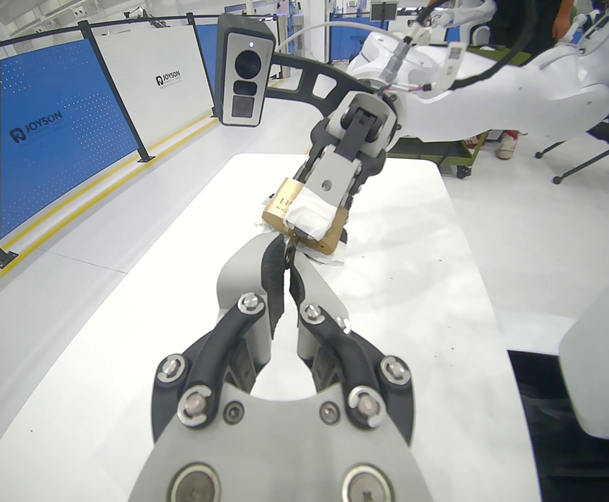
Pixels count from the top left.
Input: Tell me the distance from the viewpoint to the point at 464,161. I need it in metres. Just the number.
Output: 1.61
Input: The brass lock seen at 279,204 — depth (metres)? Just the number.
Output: 0.13
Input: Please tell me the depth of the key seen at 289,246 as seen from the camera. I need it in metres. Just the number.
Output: 0.12
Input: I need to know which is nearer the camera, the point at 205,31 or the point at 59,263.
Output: point at 59,263
